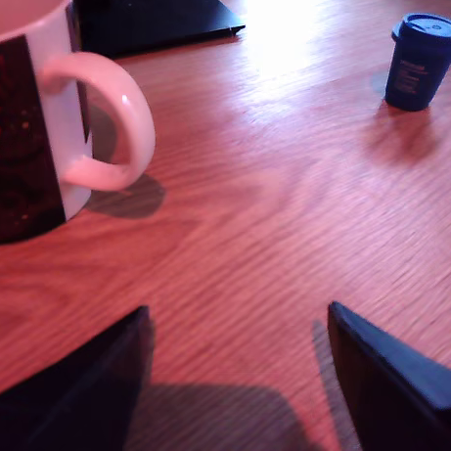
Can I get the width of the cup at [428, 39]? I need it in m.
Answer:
Something like 0.030 meters.
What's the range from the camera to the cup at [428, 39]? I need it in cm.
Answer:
Estimated at 21.4 centimeters.
